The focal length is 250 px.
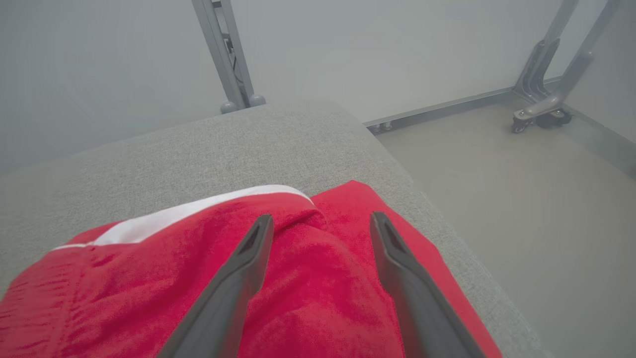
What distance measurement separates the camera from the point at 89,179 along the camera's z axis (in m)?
0.238

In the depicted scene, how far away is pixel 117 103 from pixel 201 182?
0.465m

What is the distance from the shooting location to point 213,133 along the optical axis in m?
0.274

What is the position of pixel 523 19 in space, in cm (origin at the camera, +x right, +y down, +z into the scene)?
(56.1, -43.2, 63.1)

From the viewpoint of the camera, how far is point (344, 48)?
579mm

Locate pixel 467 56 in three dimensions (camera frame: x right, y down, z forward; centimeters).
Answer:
(42.3, -34.2, 67.4)

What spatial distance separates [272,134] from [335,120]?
0.074 m

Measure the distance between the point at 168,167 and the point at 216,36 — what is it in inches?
14.91

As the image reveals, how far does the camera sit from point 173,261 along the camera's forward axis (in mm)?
142

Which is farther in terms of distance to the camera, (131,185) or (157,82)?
(157,82)

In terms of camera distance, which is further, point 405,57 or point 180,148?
point 405,57

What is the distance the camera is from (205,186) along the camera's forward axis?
0.217 metres

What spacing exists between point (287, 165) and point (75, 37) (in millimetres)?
506

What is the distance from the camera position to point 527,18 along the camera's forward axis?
2.072 feet

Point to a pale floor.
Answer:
[521,199]

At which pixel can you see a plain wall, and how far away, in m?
[372, 49], 0.597 m

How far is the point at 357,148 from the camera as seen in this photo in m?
0.244

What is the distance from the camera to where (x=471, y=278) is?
16.1 cm

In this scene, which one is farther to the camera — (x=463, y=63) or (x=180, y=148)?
(x=463, y=63)
